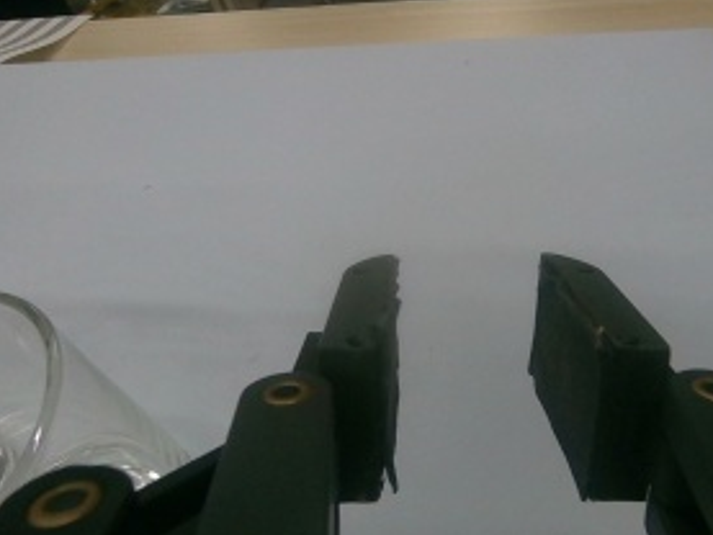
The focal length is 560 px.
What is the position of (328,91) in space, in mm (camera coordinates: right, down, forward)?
(-15, -98, 313)

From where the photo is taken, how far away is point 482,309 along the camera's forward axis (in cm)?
20.6

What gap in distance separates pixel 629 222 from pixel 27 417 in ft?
0.714

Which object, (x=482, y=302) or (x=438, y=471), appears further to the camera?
(x=482, y=302)

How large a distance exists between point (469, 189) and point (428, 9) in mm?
207

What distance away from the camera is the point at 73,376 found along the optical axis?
0.127 metres

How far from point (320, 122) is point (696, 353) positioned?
208 millimetres

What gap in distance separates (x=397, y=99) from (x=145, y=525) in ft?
0.863

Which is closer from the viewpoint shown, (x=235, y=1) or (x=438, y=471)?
(x=438, y=471)

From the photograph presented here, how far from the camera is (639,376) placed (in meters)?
0.067

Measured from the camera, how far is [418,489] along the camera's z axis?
0.172 m

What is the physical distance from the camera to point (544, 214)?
0.742 ft

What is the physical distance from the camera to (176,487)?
68mm

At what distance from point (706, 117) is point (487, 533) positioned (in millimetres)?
207

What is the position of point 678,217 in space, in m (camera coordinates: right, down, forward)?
(0.128, -0.020, 0.210)

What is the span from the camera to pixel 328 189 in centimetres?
26.4

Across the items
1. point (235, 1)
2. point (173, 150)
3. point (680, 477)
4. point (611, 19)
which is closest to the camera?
point (680, 477)

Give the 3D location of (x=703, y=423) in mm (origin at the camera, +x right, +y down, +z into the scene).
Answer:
(38, 17, 58)

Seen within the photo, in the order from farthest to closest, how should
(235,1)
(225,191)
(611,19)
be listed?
(235,1) > (611,19) > (225,191)

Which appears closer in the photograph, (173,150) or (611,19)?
(173,150)

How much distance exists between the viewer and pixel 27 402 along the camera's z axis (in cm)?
16.7

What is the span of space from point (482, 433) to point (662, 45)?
232mm

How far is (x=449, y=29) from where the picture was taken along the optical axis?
0.366m
